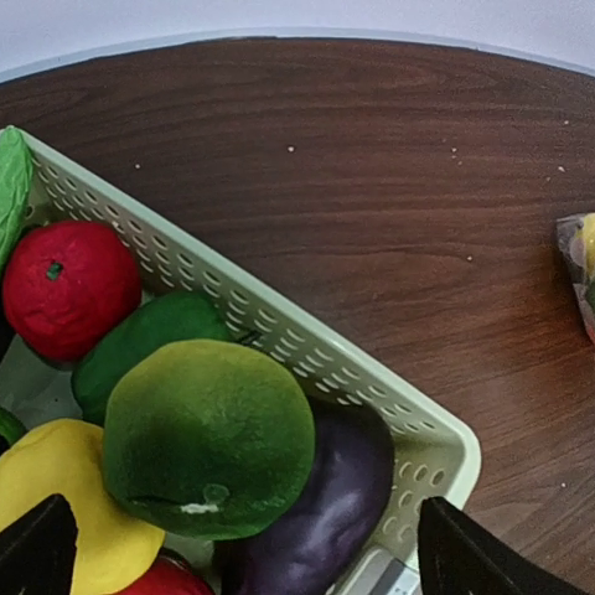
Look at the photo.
(1) how much do we translate the arm in the plane perpendicular to the gripper's axis to target the purple eggplant
Give it in centimeters. Roughly is fine. Answer in a sentence.
Solution: Correction is 2 centimeters to the right and 7 centimeters down.
(2) Give me the fingertip distance to the yellow fruit at (x=56, y=459). Give it in centimeters. Roughly is fine. Answer in a sentence.
Solution: It measures 8 centimeters.
(3) Measure the sideways offset of the pale green basket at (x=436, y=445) from the jaws. Give it in centimeters. Roughly is fine. Tell me briefly.
Solution: Roughly 9 centimeters to the right.
(4) Looking down the gripper's axis, how far ahead of the tips is the pale green basket in centimeters? Roughly is fine. Tell me briefly.
Solution: The pale green basket: 7 centimeters.
